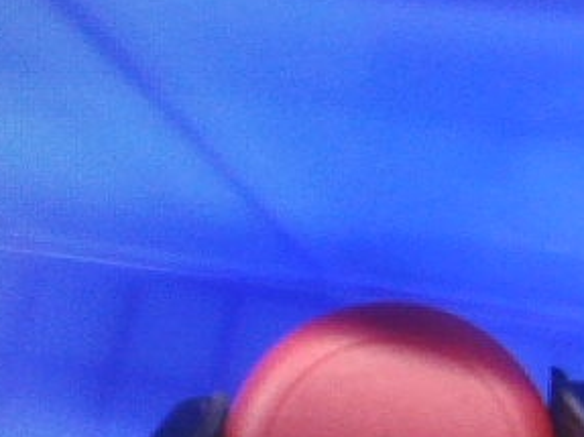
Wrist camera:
How far into the scene is point x=100, y=273, counting from the camera? Give it in meters. -> 0.217
How far into the scene is point x=216, y=11, counting from the camera? Give it in meters. -> 0.091
How far into the scene is point x=151, y=192, counting from the camera? Give it in meters. -> 0.153
How far into the scene is point x=497, y=216, counting from the camera? Give it in meters. -> 0.127
How far into the scene is point x=3, y=202, counting from the camera? Give it in meters. -> 0.181
How far into the scene is point x=365, y=269, counting from the camera? Give it in meters. -> 0.170
how far away is point x=326, y=114 from the camera in this shot
Give it in meters. -> 0.107
